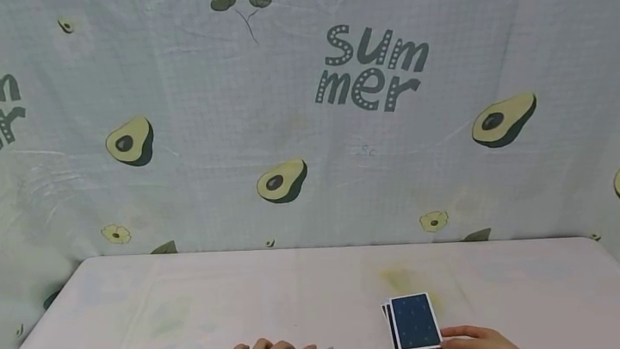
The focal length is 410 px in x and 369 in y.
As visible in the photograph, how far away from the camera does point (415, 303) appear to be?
0.62 meters

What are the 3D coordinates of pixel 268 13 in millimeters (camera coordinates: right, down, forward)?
(-58, -245, 586)

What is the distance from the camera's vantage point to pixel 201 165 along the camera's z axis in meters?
0.70

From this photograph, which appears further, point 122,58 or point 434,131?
point 434,131

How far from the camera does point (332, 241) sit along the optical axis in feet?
2.61

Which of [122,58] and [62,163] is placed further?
[62,163]

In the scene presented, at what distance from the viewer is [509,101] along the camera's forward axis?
0.67 metres

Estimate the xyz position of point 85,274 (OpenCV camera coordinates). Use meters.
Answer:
(-0.425, 0.209, 0.740)

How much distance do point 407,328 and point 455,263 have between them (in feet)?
0.72

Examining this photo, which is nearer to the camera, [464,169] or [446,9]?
[446,9]

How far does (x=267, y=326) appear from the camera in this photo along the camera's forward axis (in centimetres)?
62.9

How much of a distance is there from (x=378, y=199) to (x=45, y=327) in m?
0.61

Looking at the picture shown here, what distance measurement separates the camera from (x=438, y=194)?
0.75 m

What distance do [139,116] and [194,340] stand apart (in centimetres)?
40.0

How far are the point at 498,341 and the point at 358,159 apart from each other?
35.7 cm

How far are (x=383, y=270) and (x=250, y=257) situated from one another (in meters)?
0.25

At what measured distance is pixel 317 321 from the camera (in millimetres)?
637

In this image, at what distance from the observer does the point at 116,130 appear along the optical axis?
66.6cm

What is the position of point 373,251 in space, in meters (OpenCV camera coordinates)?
(0.122, 0.168, 0.802)

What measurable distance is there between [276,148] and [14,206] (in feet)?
1.38

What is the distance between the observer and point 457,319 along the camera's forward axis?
2.046ft
